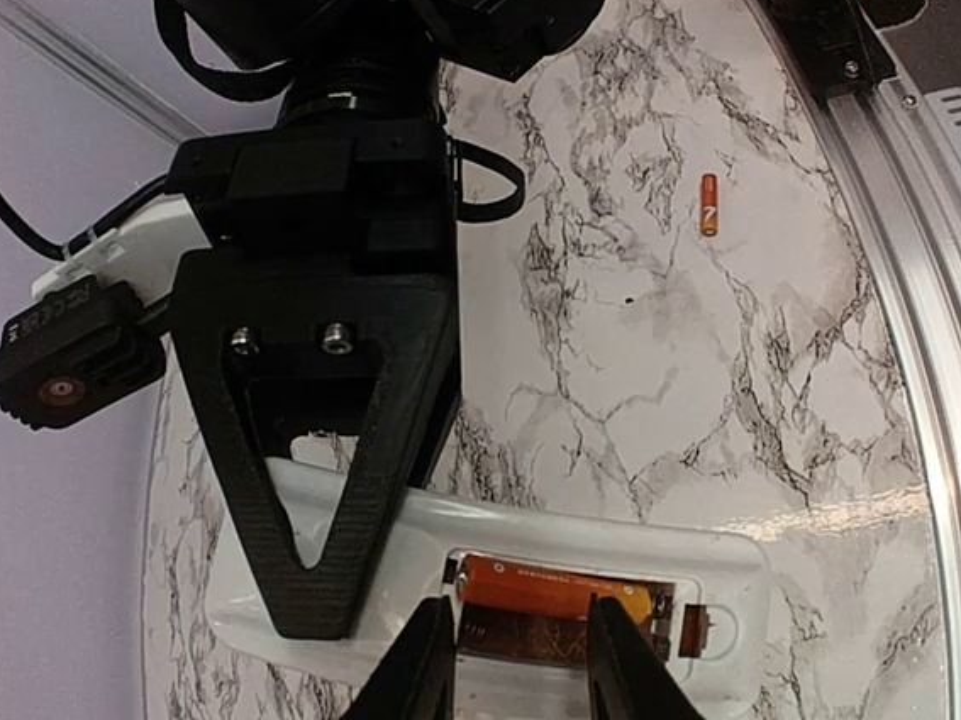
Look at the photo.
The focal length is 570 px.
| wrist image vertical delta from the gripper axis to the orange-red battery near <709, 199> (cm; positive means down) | -1.9 |
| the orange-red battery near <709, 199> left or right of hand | right |
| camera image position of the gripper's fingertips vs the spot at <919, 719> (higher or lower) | higher |
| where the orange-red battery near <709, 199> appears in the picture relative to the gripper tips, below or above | above |
